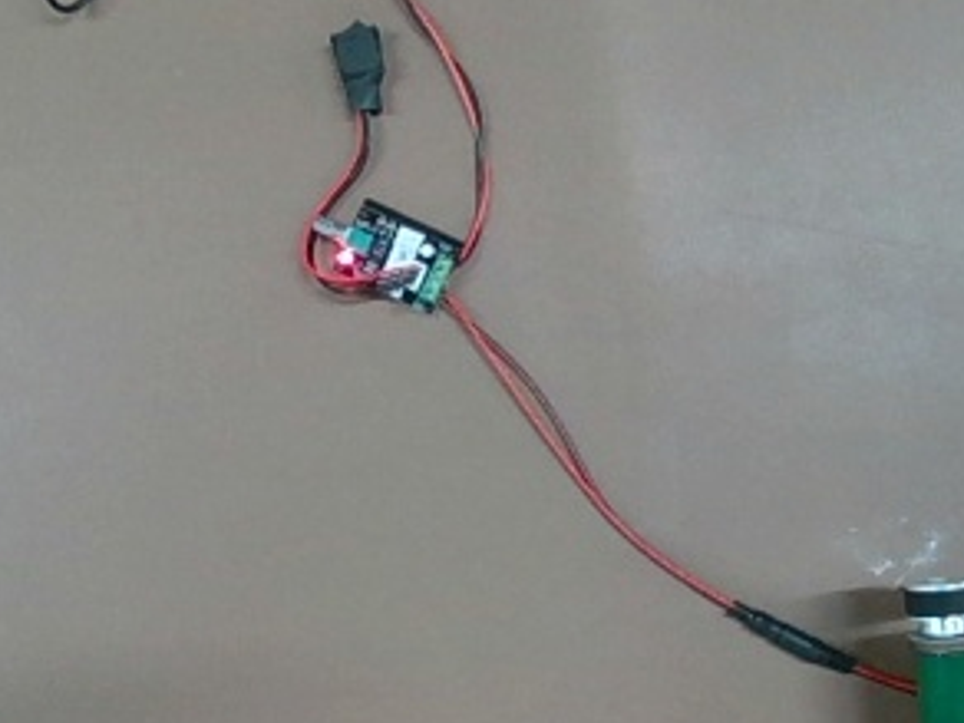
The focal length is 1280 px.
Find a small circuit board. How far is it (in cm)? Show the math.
Pixel: (391, 249)
Opposite edges: (343, 231), (448, 280)
Apparent size = √((448 - 343)² + (280 - 231)²) = 116 px
Physical size ≈ 5.1 cm
Depth = focal length · physical size / apparent size = 1280 · 5.1 / 116 = 56.3 cm
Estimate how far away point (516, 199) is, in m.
0.57
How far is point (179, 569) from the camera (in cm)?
59.0
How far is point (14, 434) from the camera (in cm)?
59.1
